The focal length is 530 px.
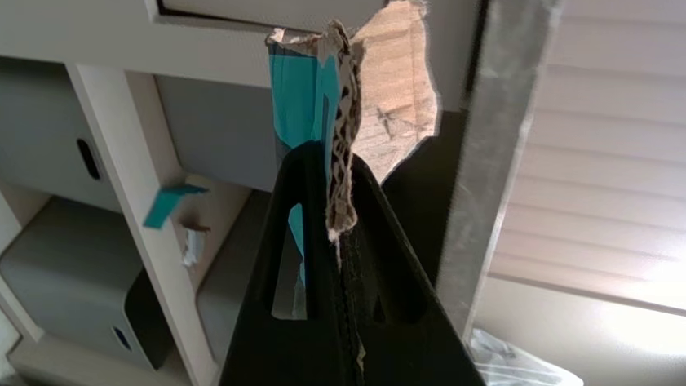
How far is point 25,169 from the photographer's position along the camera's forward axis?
2.632 feet

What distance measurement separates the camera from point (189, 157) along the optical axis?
68.8cm

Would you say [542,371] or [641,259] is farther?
[542,371]

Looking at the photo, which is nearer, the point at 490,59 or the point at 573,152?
the point at 490,59

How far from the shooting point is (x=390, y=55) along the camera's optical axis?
14.4 centimetres

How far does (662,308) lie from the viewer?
109.7 cm

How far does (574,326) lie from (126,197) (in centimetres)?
99.0

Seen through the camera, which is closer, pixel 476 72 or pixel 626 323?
pixel 476 72

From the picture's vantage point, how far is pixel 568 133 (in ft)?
2.951

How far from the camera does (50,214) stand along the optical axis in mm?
982

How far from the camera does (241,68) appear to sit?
1.408 ft

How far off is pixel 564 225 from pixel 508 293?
0.728 feet

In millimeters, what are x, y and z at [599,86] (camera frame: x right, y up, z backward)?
(379, 160, -835)

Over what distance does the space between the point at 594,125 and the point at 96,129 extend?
739mm

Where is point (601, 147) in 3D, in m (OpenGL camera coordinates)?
(0.410, 0.074, -0.900)

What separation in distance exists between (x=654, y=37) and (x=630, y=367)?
0.776 metres

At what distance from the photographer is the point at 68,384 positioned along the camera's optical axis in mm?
1004

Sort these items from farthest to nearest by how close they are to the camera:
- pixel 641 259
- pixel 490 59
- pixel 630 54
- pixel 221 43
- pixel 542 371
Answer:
pixel 542 371
pixel 641 259
pixel 630 54
pixel 221 43
pixel 490 59

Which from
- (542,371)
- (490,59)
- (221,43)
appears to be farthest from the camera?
(542,371)

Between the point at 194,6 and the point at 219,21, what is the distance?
2.4 centimetres

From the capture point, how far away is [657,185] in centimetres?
92.1

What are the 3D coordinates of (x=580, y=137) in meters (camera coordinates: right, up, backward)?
(0.377, 0.090, -0.899)

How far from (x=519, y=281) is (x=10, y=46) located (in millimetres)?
1014
